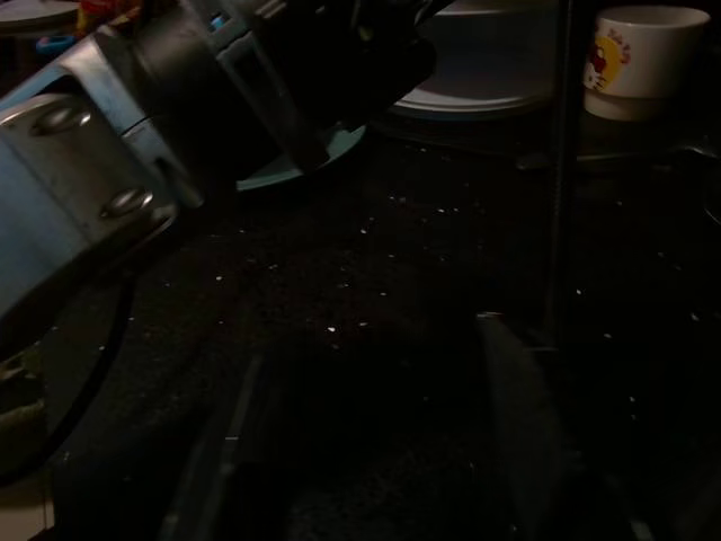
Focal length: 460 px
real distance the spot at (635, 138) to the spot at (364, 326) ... 31.4 cm
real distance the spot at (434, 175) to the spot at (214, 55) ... 29.4 cm
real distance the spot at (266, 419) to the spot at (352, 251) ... 23.1 cm
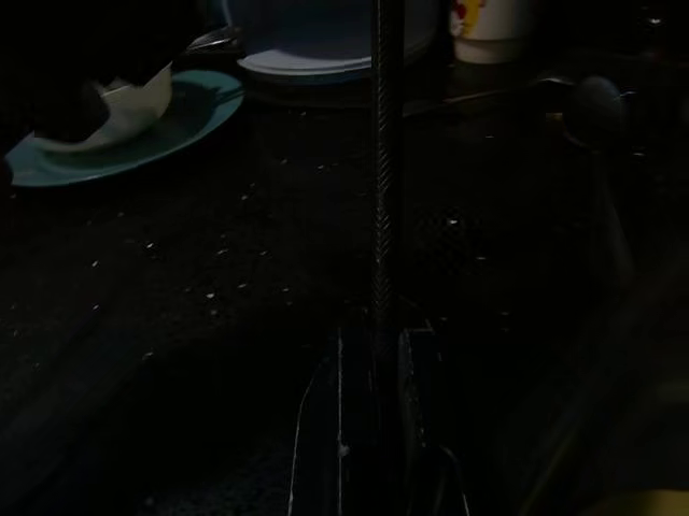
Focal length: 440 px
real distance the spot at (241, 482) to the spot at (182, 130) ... 32.2 cm
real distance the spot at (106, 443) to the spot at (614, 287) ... 24.0 cm
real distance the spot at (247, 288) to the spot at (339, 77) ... 28.3 cm
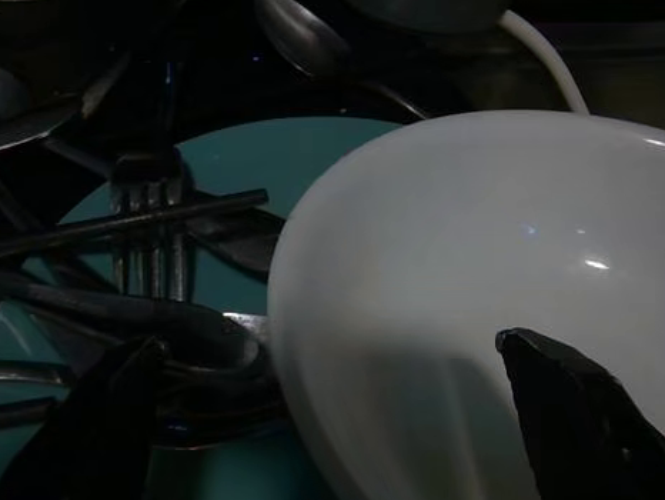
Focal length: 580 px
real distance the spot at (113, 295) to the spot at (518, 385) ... 10.5 cm
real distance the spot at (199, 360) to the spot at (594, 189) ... 13.2 cm
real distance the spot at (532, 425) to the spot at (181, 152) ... 14.8 cm
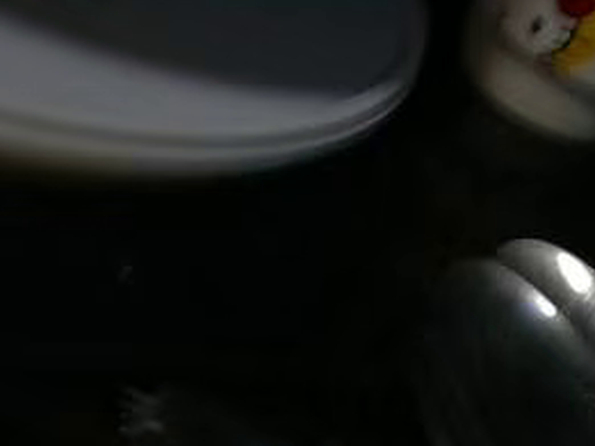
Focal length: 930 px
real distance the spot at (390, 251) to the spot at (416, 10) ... 8.9 cm
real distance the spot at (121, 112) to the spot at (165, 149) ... 1.1 cm
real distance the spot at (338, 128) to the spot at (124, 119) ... 5.4 cm
